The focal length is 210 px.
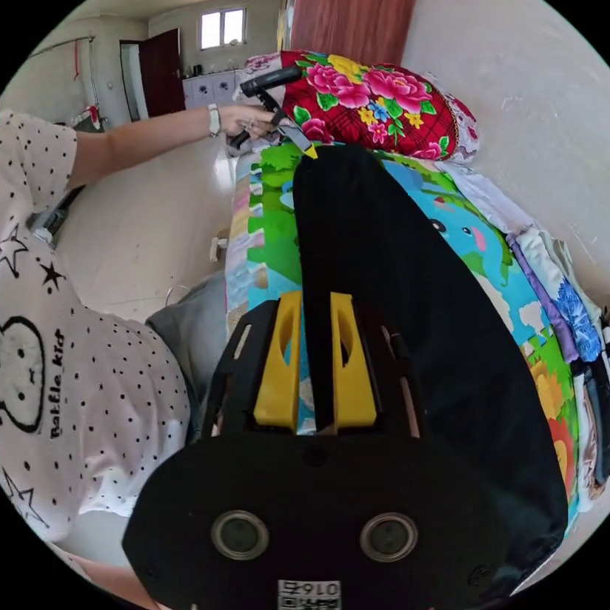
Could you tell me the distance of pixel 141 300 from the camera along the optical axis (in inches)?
44.99

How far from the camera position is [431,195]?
0.588 metres

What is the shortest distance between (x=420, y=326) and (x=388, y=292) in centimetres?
8.2

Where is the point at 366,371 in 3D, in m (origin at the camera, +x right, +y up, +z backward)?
(0.022, -0.025, -0.073)

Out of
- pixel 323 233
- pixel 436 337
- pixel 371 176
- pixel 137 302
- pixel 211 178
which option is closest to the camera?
pixel 436 337

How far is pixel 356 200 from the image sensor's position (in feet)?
1.488

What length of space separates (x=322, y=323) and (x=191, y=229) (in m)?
1.568

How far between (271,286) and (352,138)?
2.387 feet

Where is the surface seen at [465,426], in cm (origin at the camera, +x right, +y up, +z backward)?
(24.1, -18.9, -22.9)

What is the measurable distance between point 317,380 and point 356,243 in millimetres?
272

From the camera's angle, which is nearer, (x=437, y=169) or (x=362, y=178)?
(x=362, y=178)

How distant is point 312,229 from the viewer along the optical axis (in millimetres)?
414

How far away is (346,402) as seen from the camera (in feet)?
0.213

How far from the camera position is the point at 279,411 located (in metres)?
0.063

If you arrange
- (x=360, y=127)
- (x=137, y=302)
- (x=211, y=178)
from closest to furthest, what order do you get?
(x=360, y=127) → (x=137, y=302) → (x=211, y=178)

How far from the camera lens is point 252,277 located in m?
0.375

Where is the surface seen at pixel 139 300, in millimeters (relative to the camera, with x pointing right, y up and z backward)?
(-1102, 15, -1142)

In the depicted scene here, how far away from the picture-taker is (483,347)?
0.292 meters

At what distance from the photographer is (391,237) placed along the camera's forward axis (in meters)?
0.410

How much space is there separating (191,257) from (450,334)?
1.484m

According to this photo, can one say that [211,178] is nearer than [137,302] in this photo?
No

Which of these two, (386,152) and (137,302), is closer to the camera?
(386,152)

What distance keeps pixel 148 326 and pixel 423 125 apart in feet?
4.367
